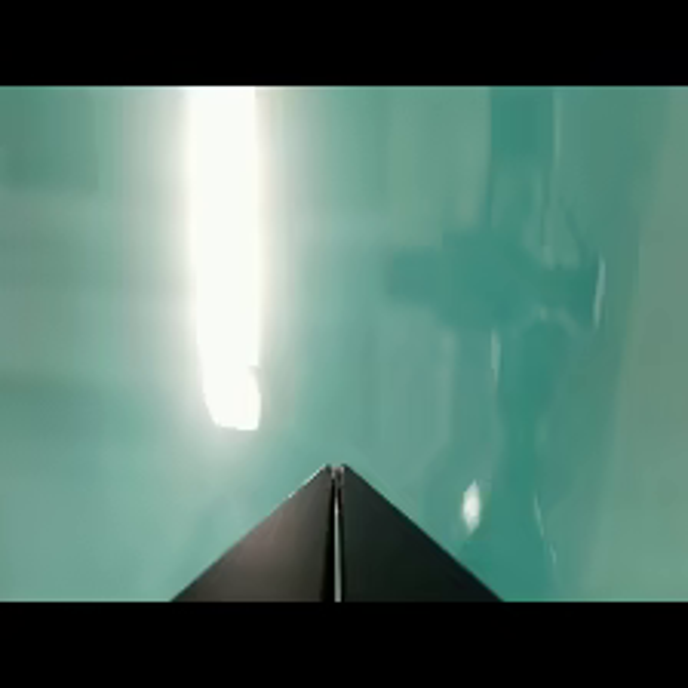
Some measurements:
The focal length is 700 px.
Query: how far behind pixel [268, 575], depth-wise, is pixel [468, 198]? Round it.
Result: About 15 centimeters
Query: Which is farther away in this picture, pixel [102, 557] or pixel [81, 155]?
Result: Pixel [102, 557]
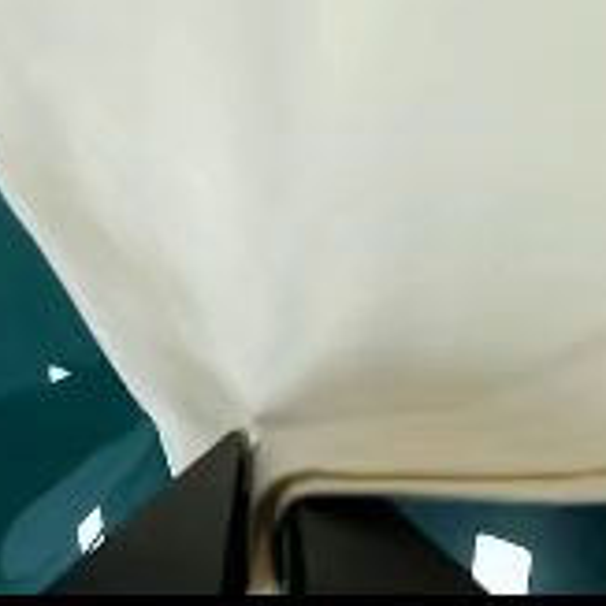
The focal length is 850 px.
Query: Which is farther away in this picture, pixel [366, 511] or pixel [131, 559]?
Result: Pixel [366, 511]
